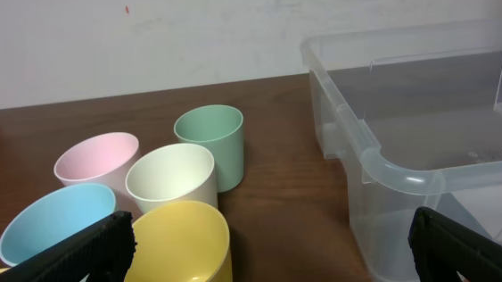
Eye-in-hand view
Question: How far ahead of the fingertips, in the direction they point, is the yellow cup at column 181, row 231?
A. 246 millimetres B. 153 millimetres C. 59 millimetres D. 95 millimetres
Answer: D

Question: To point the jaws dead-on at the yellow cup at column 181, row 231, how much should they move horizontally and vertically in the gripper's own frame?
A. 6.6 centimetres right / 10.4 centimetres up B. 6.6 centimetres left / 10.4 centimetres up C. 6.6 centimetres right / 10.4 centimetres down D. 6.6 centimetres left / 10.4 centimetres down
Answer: D

